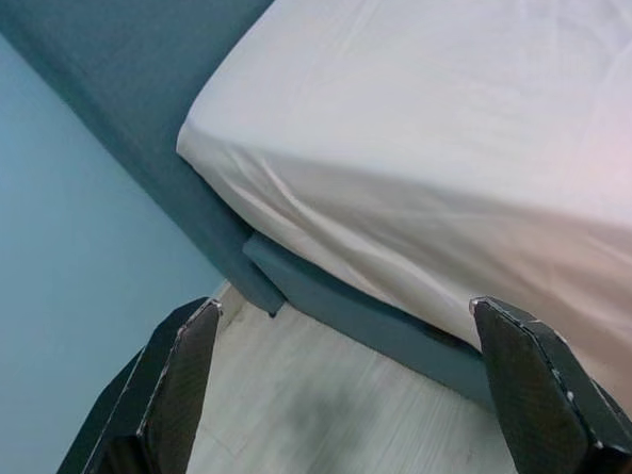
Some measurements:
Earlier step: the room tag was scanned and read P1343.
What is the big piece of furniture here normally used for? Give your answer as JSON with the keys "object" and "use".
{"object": "bed", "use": "sleeping or resting on"}
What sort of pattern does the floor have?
Pale wood grain
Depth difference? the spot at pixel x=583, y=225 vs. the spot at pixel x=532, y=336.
184 mm
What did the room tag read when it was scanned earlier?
P1343
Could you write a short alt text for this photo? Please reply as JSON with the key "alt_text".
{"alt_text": "Corner of a bed with a white sheet and a blue-grey upholstered frame, beside a light blue wall, with two dark gripper fingers in the foreground"}
